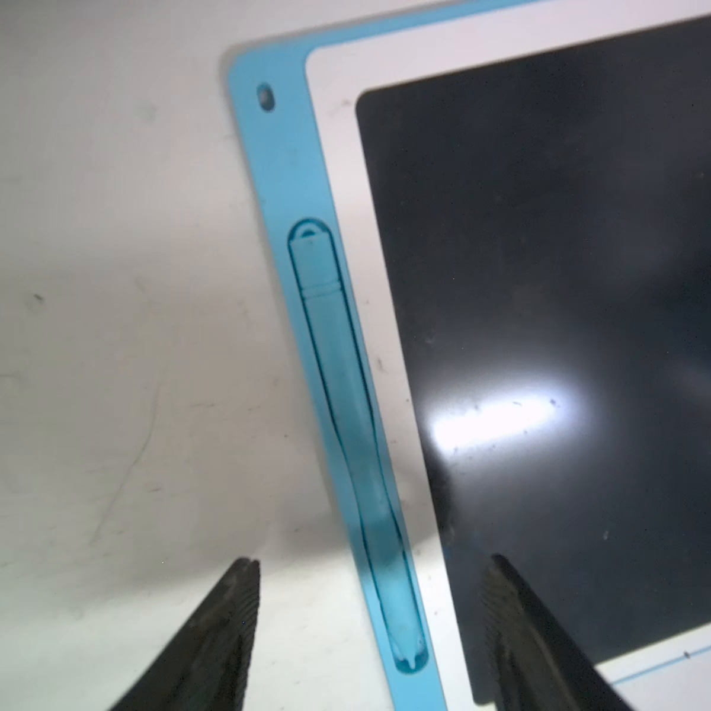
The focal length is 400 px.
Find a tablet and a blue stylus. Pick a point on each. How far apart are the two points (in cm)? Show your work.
Tablet: pixel (622, 203), depth ~ 10.0 cm
Blue stylus: pixel (310, 238), depth ~ 9.1 cm
Offset in the image plane ~ 7.8 cm
Depth offset = 10.0 - 9.1 = 0.9 cm
Distance = sqrt(offset in the image plane**2 + depth offset**2) = sqrt(7.8**2 + 0.9**2) = 7.9 cm
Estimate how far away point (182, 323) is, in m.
0.094
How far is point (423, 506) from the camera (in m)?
0.113
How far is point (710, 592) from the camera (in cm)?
13.5
